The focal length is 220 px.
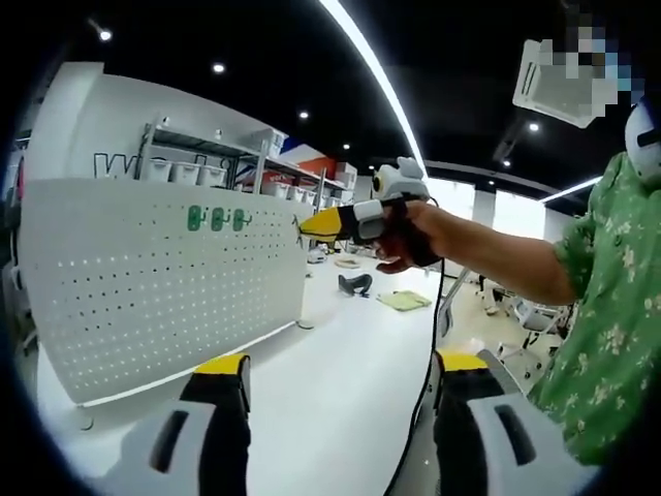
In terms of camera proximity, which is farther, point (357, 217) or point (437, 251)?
point (437, 251)

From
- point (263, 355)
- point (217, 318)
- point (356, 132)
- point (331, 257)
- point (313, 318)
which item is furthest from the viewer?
point (356, 132)

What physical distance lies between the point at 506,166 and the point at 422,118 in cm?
250.5

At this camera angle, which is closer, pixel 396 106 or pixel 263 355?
pixel 263 355

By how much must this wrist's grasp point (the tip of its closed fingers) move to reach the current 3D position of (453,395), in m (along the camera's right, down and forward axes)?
(0.049, 0.006, -0.060)

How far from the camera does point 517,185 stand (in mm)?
4133

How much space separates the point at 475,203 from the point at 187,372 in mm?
6385

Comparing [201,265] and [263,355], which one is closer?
[201,265]

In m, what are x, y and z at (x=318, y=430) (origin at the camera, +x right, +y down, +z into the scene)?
(-0.033, 0.301, 0.281)

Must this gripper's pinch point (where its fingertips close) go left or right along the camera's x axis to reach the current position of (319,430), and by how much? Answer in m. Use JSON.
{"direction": "left", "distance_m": 0.028}

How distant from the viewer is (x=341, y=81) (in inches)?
88.97

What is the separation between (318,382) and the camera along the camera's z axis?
1.348ft

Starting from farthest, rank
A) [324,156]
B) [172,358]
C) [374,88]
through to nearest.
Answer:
[324,156] → [374,88] → [172,358]

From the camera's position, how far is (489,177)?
445.6 cm

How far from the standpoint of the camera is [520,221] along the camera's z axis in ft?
14.177

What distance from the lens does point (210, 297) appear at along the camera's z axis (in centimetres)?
37.8

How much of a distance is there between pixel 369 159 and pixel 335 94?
299.7 centimetres

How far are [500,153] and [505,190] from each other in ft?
6.681

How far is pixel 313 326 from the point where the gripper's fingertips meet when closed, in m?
0.578

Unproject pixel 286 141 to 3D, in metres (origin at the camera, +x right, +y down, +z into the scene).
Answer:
(-0.964, -2.115, 3.645)

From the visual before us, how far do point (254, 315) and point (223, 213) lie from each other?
0.868 feet

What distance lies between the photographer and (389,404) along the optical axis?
1.181 feet

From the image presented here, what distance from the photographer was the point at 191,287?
0.335 metres

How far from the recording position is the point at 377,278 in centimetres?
138.3

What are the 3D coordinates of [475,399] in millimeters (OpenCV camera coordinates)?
(52, 55, 56)

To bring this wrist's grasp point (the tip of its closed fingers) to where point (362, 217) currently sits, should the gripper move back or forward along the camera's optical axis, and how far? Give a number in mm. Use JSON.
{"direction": "forward", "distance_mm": 121}

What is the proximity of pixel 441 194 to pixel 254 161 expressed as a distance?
15.438 feet
